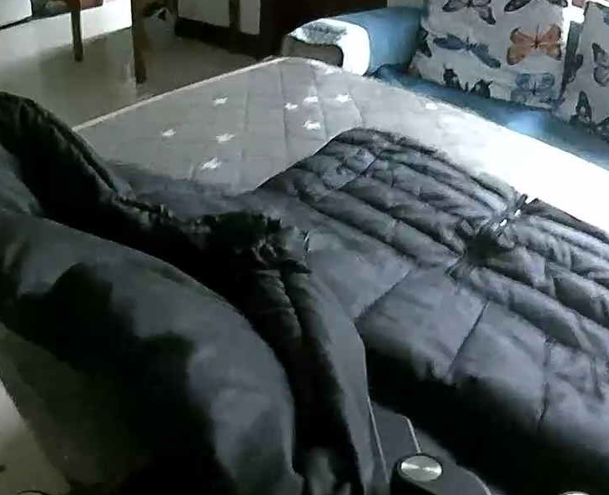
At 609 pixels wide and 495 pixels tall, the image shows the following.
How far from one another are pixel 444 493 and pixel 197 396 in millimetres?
40

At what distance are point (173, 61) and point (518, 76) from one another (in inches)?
89.29

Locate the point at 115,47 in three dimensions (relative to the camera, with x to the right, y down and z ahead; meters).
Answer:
(-1.398, -1.469, 3.418)

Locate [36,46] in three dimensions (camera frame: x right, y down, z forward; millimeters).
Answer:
(-2086, -1552, 3383)

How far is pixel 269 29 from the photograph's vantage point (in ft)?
10.473

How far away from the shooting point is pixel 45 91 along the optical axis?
8.880ft

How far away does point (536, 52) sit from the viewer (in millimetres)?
1843

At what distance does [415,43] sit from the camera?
2.107m

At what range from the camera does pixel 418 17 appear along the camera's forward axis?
2091mm

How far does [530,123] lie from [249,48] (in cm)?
218.4

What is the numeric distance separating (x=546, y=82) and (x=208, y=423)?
2171 millimetres

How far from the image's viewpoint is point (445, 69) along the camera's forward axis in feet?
6.789

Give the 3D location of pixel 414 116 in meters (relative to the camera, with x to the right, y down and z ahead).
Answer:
(0.163, -0.193, 0.732)

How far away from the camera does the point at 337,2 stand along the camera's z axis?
9.234ft

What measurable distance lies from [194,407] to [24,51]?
4.129m

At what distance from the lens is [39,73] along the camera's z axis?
115.20 inches

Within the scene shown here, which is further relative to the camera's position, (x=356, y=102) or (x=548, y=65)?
(x=548, y=65)

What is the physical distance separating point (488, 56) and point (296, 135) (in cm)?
166.3

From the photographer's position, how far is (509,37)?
6.194ft
